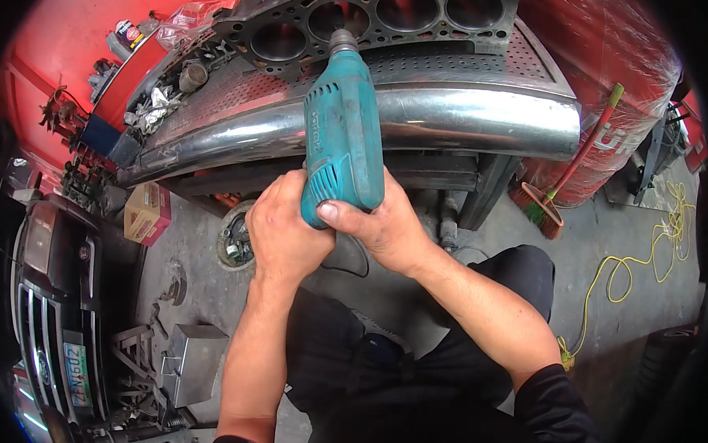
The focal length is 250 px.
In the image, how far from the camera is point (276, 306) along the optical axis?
0.777 ft

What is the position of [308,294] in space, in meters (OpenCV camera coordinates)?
(-0.114, 0.184, 0.592)

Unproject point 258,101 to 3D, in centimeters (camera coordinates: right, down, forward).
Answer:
(-14.3, -18.4, 32.0)

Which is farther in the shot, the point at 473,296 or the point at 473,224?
the point at 473,224

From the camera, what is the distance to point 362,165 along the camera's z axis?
0.614ft

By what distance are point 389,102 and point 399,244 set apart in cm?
17.1

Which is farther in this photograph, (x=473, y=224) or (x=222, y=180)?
(x=222, y=180)

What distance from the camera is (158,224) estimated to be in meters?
1.218

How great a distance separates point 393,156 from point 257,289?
0.380 metres

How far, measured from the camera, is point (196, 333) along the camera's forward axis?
0.759m

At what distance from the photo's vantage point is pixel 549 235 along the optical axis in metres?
0.660

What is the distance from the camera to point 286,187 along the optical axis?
223mm

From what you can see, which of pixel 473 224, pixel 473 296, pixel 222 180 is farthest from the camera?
pixel 222 180

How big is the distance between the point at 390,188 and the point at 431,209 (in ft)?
2.225

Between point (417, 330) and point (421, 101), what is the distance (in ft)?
2.287

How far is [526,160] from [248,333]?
867 millimetres

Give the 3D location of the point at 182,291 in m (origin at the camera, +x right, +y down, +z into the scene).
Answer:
(-0.914, 0.371, 1.029)

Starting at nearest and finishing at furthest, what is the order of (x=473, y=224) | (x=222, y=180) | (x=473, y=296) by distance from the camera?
(x=473, y=296)
(x=473, y=224)
(x=222, y=180)

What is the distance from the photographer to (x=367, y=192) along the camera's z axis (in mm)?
188

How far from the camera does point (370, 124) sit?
0.650ft

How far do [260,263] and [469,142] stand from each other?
0.932 ft

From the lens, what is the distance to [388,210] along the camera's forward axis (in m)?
0.224
